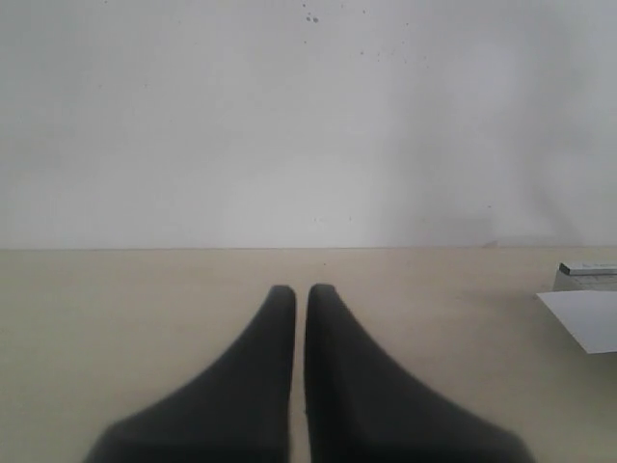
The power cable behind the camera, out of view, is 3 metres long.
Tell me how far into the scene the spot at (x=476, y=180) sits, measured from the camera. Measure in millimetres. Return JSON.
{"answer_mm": 689}

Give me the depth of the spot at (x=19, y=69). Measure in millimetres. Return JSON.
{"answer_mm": 598}

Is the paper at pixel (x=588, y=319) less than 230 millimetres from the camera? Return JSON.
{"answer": false}

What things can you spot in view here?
Gripper fingers, beige surface, pale wall, white sheet, greyish object

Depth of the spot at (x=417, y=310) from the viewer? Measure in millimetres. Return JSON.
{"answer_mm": 555}

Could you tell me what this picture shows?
Two dark gripper fingers reach over a mostly bare beige surface in front of a pale wall, with a white sheet and a greyish object at the right edge.

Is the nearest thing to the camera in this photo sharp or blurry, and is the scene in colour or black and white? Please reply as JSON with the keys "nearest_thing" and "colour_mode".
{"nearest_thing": "blurry", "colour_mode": "colour"}

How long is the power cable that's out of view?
The power cable is 3 metres long.

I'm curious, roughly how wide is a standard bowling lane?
A standard bowling lane is a little over 1 metre wide, about 1.05 metres.

